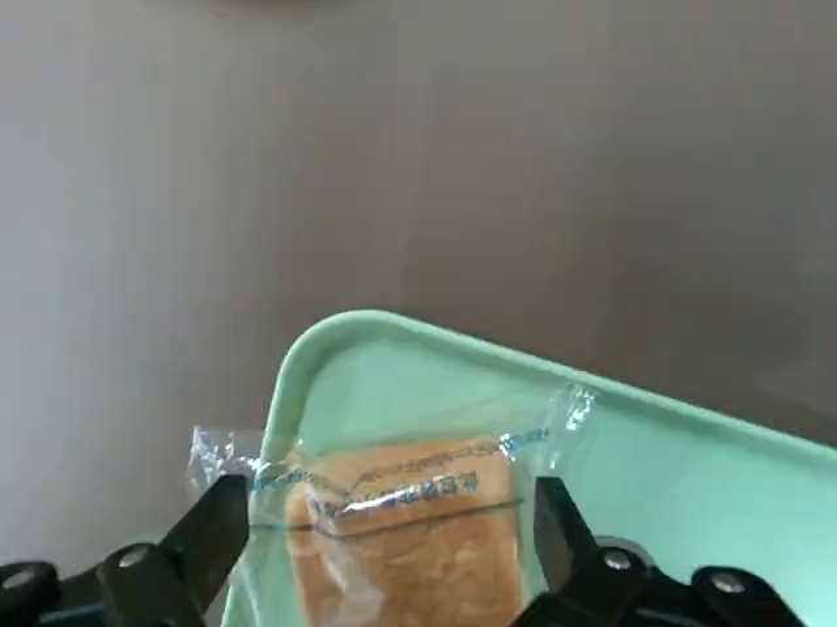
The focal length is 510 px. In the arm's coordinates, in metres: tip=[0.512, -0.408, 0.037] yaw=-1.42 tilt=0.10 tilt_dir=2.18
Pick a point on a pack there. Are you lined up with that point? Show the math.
Pack there: pixel (399, 524)
Where the gripper would land: (406, 445)
Error right in the picture: about -0.002 m
Error up in the picture: about -0.024 m
Picture right, in the arm's axes = (cos(yaw), sin(yaw)) = (cos(-1.42), sin(-1.42)) = (0.150, -0.989)
Picture up, in the arm's axes = (-sin(yaw), cos(yaw)) = (0.989, 0.150)
Move = error right * picture right + error up * picture up = -0.002 * (0.150, -0.989) + (-0.024) * (0.989, 0.150) = (-0.024, -0.002) m
Goal = tip + move = (0.512, -0.408) + (-0.024, -0.002) = (0.488, -0.410) m
Length of the move = sqrt((-0.024)^2 + (-0.002)^2) = 0.024 m
Lined up (within 0.02 m)? 0.024 >= 0.02, so no
